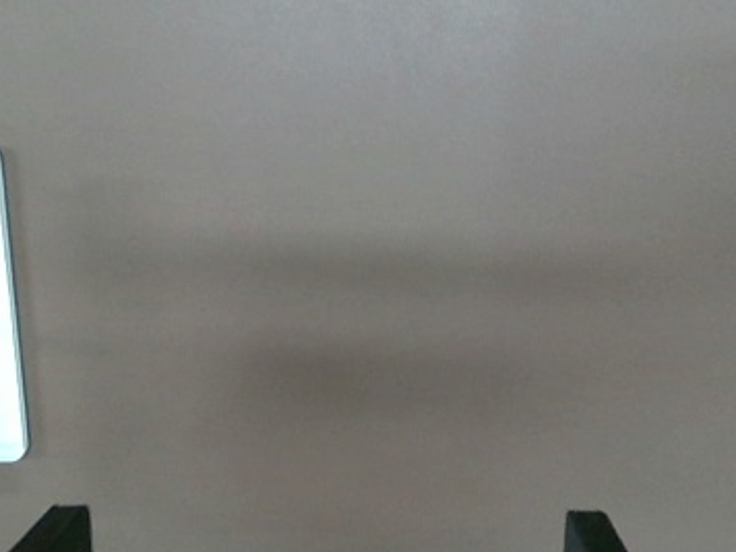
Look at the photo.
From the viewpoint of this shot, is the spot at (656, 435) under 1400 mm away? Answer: yep
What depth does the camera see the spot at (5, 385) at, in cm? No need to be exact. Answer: 60 cm
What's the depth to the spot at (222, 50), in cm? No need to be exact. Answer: 55 cm
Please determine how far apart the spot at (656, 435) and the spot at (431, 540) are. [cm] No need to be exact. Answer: 19 cm
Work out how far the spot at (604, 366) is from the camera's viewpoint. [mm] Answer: 593 mm
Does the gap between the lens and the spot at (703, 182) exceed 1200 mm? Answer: nope
